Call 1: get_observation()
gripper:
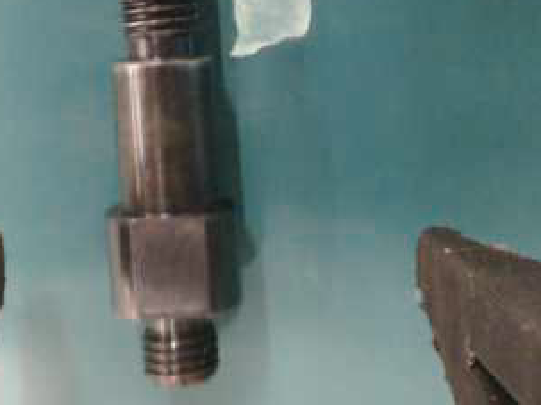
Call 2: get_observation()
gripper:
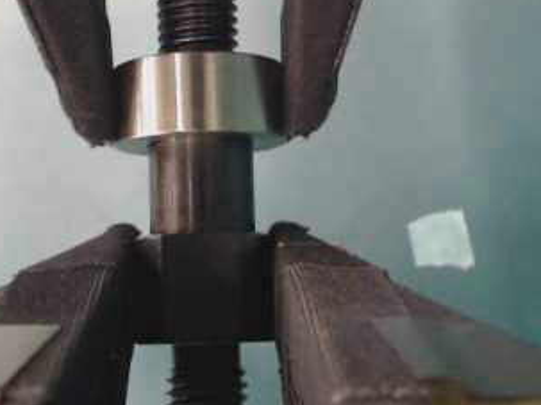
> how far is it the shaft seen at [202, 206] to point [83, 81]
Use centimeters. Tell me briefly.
I'd say 2.4 cm.
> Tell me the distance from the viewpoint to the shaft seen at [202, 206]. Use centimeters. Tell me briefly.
I'd say 15.6 cm.
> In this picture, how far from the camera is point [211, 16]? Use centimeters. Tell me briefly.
It's roughly 16.0 cm from the lens.
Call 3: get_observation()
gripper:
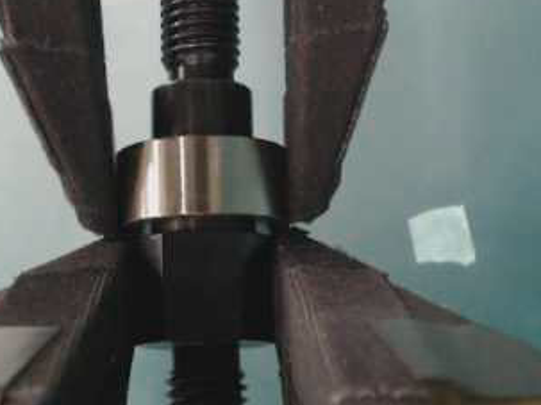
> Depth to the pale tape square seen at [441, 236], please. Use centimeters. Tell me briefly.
22.3 cm.
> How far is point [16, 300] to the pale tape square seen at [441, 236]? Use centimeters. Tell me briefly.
About 12.5 cm apart.
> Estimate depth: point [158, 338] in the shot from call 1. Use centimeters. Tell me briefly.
It's roughly 16.1 cm from the lens.
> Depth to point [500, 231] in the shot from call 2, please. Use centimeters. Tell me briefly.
22.3 cm or so.
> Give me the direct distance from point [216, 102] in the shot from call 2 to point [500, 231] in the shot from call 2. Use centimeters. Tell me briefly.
That's roughly 8.5 cm.
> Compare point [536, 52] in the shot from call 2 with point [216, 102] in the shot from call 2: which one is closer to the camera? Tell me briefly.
I'd say point [216, 102] in the shot from call 2.
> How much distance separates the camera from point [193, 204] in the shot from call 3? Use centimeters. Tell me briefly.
Point [193, 204] in the shot from call 3 sits about 15.1 cm away.
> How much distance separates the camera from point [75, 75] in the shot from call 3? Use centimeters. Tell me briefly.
12.6 cm or so.
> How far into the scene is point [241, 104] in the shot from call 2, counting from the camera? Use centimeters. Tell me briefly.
Point [241, 104] in the shot from call 2 sits about 15.8 cm away.
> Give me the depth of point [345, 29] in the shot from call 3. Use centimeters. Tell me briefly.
Close to 12.4 cm.
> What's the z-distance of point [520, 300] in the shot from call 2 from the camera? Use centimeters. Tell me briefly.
The depth is 21.5 cm.
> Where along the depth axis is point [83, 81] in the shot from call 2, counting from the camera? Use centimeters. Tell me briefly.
About 15.8 cm.
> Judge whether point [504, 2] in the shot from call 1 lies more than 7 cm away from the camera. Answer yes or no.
Yes
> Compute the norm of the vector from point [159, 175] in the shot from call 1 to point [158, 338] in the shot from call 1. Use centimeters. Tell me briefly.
Close to 2.3 cm.
